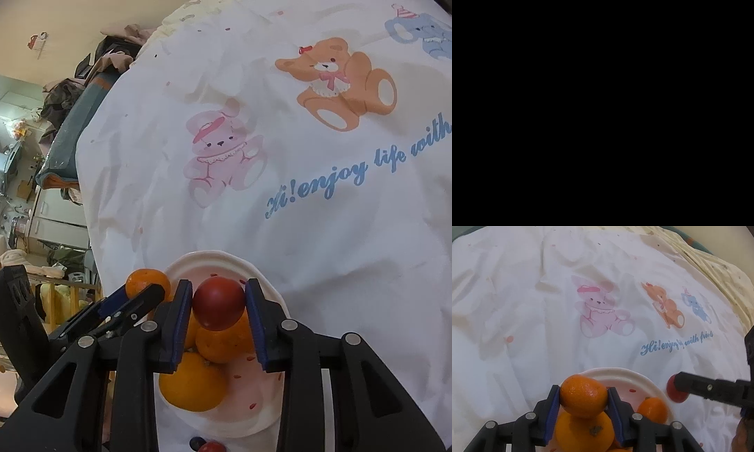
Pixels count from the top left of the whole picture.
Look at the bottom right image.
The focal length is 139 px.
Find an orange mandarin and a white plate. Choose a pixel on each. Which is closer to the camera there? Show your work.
Orange mandarin: pixel (583, 394), depth: about 10.0 cm
White plate: pixel (625, 375), depth: about 17.7 cm
Compare the depths: 10.0 < 17.7
Closer: orange mandarin
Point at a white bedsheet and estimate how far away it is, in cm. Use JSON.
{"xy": [515, 311], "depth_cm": 19.2}
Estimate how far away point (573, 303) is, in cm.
21.9
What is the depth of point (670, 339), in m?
0.223
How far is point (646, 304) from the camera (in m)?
0.246
